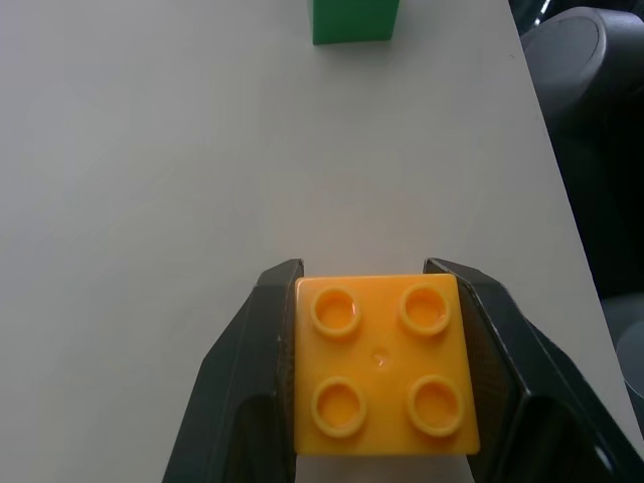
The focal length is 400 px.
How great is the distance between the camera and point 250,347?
64 mm

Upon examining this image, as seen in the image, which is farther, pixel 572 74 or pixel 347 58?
pixel 572 74

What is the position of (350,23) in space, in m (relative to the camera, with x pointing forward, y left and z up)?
(0.141, -0.010, 0.079)

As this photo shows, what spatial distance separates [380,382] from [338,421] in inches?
0.40

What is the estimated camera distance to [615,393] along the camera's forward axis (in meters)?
0.10

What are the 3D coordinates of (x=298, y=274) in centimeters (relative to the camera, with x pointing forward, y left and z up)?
(9.2, 0.5, -0.7)

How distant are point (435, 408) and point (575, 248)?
75 mm

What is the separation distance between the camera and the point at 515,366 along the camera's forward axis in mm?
60

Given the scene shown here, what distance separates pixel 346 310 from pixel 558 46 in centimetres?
35.0

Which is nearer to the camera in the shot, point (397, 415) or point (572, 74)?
point (397, 415)

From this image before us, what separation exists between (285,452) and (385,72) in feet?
0.42

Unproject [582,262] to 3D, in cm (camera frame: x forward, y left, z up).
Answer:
(11.3, -7.5, -0.6)

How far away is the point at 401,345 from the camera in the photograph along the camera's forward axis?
7.4 cm

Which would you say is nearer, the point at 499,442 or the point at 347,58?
the point at 499,442

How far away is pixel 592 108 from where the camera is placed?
314 mm

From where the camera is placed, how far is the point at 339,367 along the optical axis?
0.07 metres

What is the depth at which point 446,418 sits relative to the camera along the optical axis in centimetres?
7.0

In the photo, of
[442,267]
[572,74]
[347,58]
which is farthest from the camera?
[572,74]

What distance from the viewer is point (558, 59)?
31.8 cm

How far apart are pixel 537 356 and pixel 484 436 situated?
17mm

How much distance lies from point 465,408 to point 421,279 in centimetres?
2.4

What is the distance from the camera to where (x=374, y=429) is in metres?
0.07

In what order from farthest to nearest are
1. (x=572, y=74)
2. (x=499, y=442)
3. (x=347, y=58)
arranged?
(x=572, y=74) > (x=347, y=58) > (x=499, y=442)
